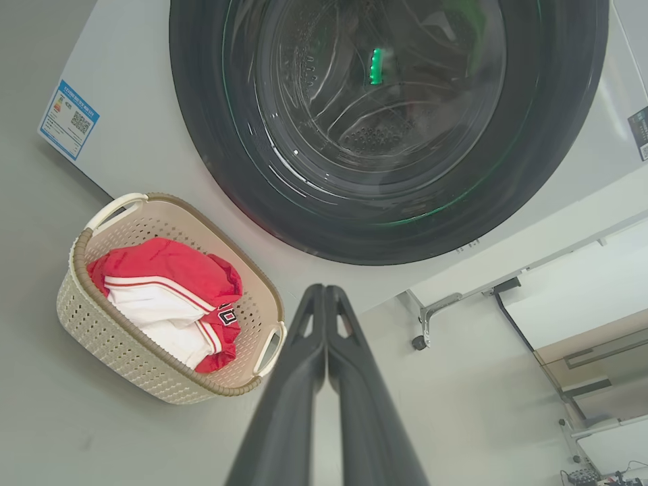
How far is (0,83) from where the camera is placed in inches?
17.52

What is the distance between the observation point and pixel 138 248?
42.1 cm

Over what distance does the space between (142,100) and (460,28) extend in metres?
0.436

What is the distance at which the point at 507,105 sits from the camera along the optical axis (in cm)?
40.6

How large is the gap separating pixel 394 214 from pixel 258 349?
0.289 meters

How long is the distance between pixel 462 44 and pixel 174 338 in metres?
0.541

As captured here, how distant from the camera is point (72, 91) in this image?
474 millimetres

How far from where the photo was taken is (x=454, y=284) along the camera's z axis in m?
1.294

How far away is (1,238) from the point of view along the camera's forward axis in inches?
14.93

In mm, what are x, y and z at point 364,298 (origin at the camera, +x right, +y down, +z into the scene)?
(72, 99, 580)

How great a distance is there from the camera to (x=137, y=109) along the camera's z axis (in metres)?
0.481

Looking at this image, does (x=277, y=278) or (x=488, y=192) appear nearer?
(x=488, y=192)

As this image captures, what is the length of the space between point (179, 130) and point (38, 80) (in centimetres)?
25.0

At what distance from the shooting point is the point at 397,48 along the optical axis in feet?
1.443

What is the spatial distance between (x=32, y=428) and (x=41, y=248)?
219mm

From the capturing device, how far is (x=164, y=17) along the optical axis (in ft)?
1.377

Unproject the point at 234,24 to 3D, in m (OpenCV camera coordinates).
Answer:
(-0.108, -0.264, 0.401)

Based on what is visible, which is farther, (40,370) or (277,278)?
(277,278)

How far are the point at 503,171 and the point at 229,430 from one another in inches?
23.15

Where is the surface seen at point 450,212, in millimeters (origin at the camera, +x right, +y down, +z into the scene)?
(178, -41, 462)
